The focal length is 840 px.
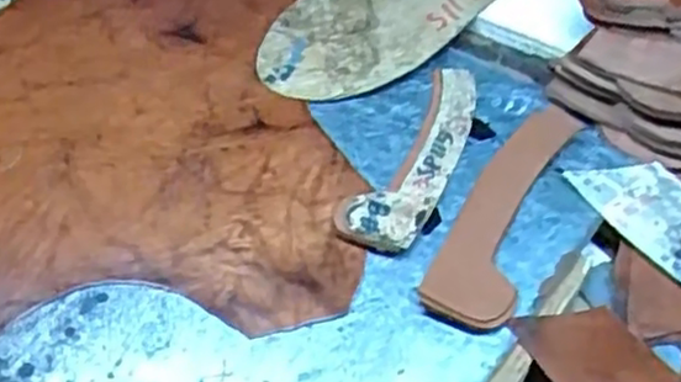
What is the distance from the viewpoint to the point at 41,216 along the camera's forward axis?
1.975 ft

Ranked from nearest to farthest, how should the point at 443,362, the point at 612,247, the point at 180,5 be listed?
the point at 443,362, the point at 612,247, the point at 180,5

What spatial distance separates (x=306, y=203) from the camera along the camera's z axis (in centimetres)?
62.1

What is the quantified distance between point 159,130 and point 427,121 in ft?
0.704

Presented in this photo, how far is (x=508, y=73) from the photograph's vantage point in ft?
2.376

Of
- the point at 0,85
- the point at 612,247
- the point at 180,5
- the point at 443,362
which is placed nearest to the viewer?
the point at 443,362

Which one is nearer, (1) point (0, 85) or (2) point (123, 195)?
(2) point (123, 195)

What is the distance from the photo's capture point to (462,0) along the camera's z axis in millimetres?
767

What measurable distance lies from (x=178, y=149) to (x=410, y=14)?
246 mm

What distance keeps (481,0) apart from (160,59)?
0.291 m

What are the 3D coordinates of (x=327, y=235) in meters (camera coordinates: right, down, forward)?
(-0.009, 0.032, 0.595)

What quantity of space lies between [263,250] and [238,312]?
53mm

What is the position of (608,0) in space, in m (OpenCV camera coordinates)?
(0.209, -0.148, 0.664)

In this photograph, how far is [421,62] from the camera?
0.724 m

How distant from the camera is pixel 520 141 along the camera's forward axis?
0.662 metres

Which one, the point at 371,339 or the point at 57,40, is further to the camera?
the point at 57,40

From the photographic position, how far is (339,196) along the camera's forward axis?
2.043 feet

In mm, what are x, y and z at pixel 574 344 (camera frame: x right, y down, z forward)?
(149, 98, 541)

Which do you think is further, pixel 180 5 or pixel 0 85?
pixel 180 5

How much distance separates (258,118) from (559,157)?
0.778 feet

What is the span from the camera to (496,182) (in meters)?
0.632

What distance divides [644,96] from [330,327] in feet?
0.994

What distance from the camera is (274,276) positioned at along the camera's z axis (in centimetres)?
57.3
